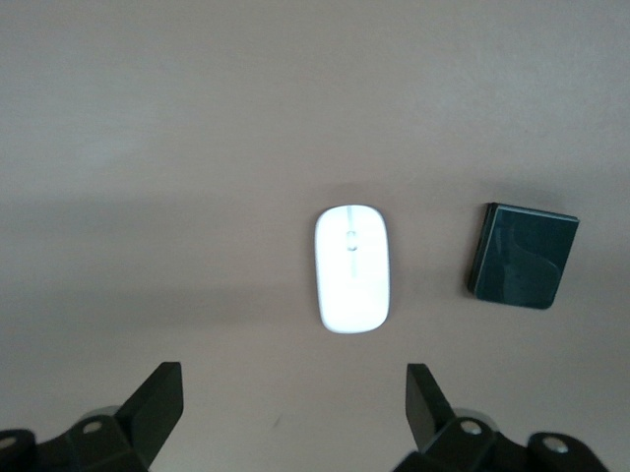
At what distance from the camera does the mouse seen at [352, 267] appear? No need to be exact. Answer: Approximately 309 millimeters
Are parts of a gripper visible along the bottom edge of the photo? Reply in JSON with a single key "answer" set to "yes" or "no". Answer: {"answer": "yes"}
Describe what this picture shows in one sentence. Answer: A white computer mouse and a dark, glossy, box-like object lie on a plain greyish surface, with two black gripper fingers at the bottom edge.
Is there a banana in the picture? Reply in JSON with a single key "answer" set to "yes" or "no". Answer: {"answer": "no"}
The surface at [123, 200] — depth? No need to be exact. Answer: Approximately 319 millimeters
